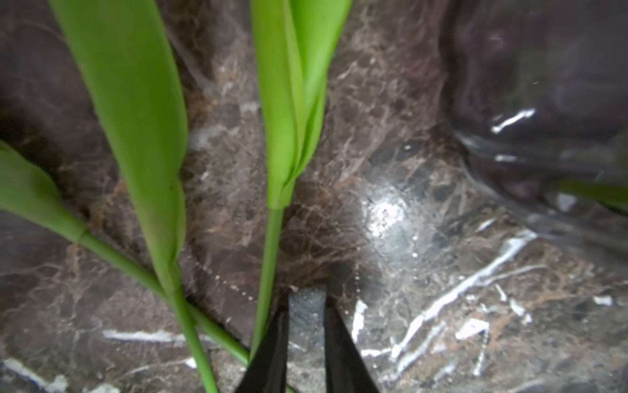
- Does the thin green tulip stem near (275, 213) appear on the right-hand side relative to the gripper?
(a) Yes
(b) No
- b
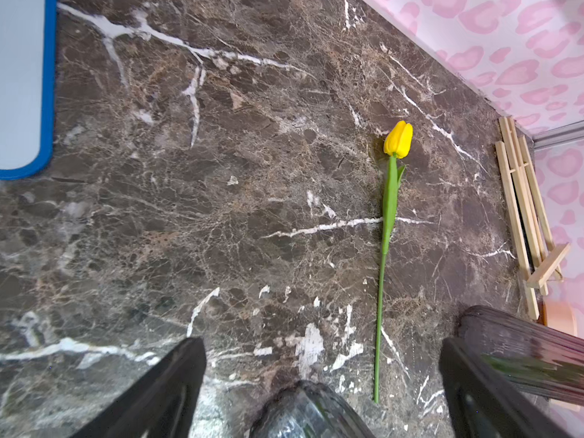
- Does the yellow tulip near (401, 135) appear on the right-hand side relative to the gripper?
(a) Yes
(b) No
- a
